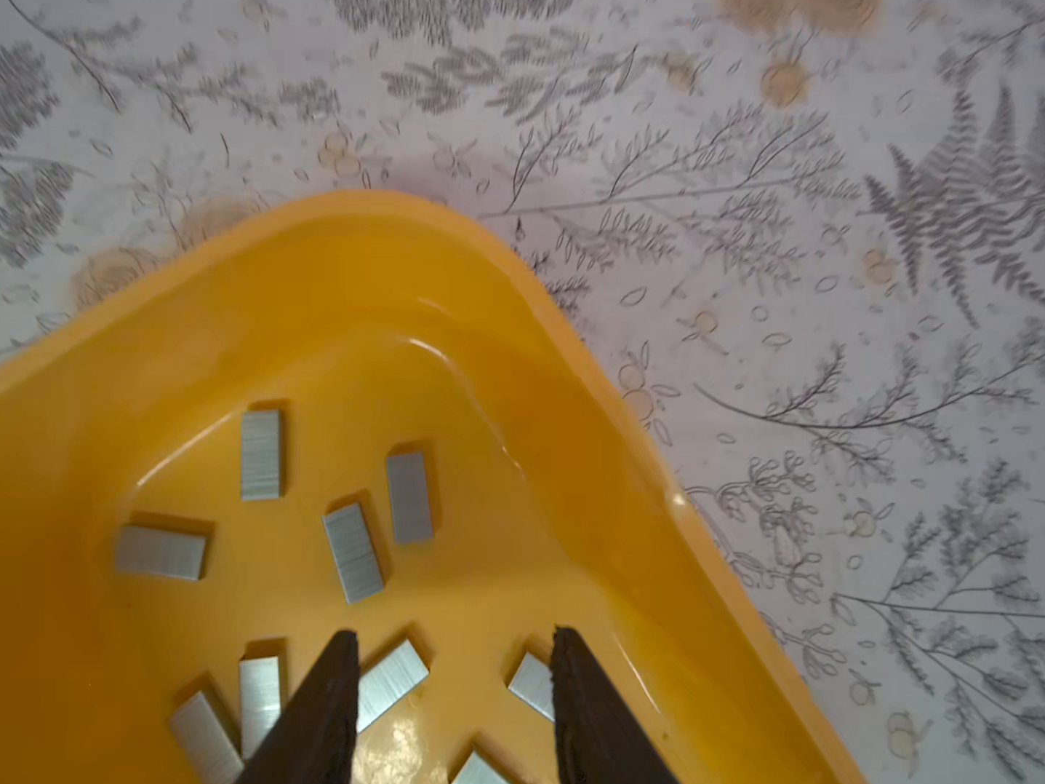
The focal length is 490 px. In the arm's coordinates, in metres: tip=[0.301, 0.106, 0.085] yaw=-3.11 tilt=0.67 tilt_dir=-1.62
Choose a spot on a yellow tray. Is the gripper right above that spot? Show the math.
Yellow tray: at (295, 220)
Spot straight below the gripper: (437, 589)
Gap right in the picture ≈ -0.034 m
Gap up in the picture ≈ 0.086 m
Picture right, in the arm's axes = (cos(yaw), sin(yaw)) = (cos(-3.11), sin(-3.11)) = (-1.000, -0.032)
Picture up, in the arm's axes = (-sin(yaw), cos(yaw)) = (0.032, -1.000)
Move = gap right × picture right + gap up × picture up = -0.034 × (-1.000, -0.032) + 0.086 × (0.032, -1.000) = (0.037, -0.085) m
New position = tip + move = (0.301, 0.106) + (0.037, -0.085) = (0.338, 0.021) m
Distance to move = √(0.037² + (-0.085)²) = 0.093 m
Lined up (within 0.02 m)? 0.093 ≥ 0.02, so no
